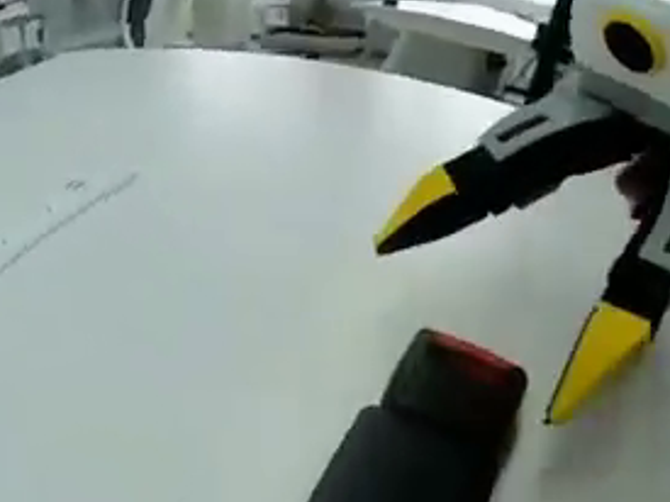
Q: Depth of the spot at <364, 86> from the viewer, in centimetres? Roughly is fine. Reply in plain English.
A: It's roughly 69 cm from the lens.
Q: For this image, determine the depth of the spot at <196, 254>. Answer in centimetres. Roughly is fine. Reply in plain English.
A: 29 cm.
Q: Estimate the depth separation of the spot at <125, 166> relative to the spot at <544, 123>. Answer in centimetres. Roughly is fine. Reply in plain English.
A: My estimate is 17 cm.
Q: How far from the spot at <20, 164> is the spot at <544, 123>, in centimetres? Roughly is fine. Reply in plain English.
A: Roughly 43 cm in a straight line.
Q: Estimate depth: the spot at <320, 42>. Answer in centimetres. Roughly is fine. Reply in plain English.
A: Maybe 300 cm.
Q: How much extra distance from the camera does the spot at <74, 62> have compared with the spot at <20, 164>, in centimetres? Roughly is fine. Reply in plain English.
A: 46 cm farther.
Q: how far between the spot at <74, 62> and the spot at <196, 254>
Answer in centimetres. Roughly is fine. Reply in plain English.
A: I'd say 82 cm.
